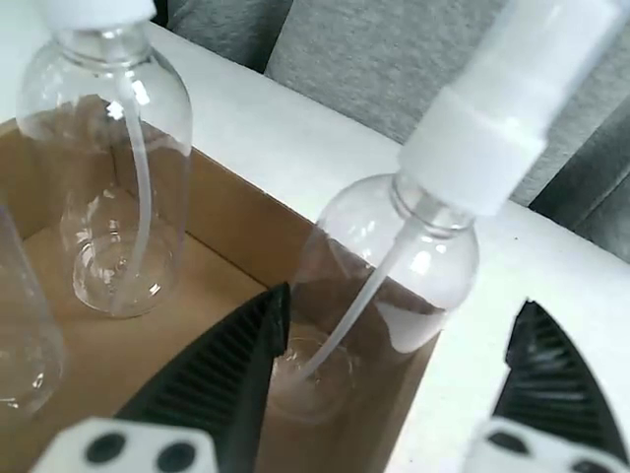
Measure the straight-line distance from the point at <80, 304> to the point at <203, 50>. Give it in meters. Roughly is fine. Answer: approx. 0.20 m
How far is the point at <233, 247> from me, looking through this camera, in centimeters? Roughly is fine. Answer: approx. 19 cm
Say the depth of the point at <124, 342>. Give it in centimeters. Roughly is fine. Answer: approx. 17 cm
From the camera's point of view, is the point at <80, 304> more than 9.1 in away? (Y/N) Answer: N
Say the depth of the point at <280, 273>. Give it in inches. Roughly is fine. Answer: approx. 7 in
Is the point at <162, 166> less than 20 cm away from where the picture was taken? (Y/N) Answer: Y
